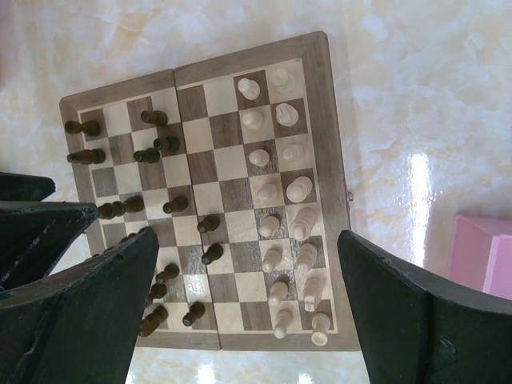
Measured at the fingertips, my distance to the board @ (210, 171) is 16 cm.
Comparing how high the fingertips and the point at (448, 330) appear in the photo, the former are higher.
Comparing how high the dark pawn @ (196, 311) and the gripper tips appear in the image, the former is lower.
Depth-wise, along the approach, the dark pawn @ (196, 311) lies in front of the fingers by 3 cm.
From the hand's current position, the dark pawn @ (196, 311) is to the left.
